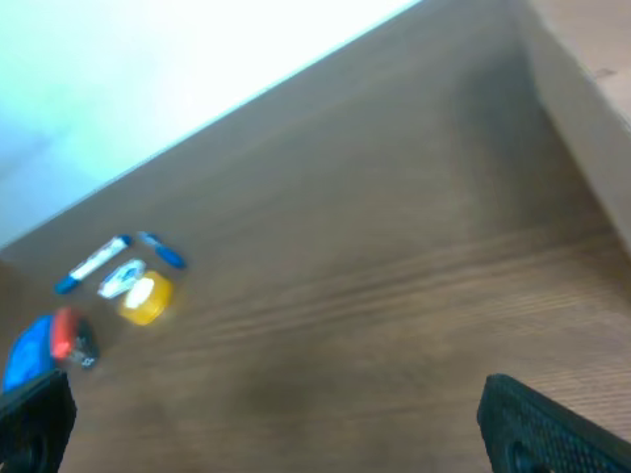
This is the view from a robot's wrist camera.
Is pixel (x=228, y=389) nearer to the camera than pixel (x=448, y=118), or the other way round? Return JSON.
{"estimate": "pixel (x=228, y=389)"}
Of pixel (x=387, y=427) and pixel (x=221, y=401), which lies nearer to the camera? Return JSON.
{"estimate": "pixel (x=387, y=427)"}
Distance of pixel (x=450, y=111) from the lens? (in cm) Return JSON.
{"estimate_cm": 37.3}
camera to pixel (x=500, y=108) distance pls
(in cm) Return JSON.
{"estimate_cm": 34.3}
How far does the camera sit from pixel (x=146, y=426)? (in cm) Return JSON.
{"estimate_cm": 33.5}
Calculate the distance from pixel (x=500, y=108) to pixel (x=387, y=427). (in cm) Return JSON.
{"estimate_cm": 25.2}
